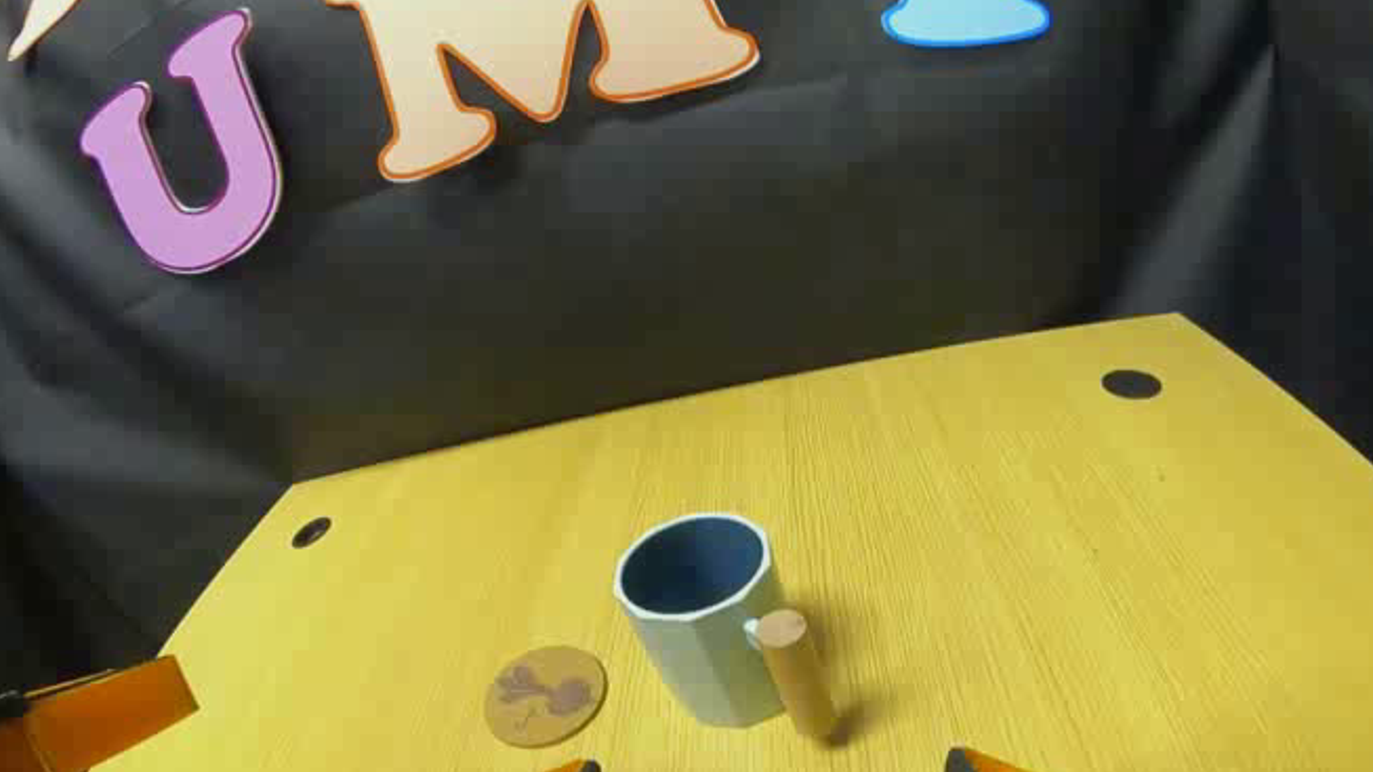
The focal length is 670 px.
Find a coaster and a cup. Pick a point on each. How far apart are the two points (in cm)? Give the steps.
Coaster: at (545, 695), depth ≈ 39.6 cm
Cup: at (705, 617), depth ≈ 30.1 cm
Difference in the image plane ≈ 14.2 cm
Depth difference = 39.6 - 30.1 = 9.5 cm
Total distance = sqrt(difference in the image plane^2 + depth difference^2) = sqrt(14.2^2 + 9.5^2) = 17.1 cm
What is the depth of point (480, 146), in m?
0.509
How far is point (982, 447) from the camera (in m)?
0.531
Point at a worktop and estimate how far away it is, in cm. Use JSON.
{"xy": [1226, 592], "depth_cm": 33.7}
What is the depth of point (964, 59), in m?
0.485
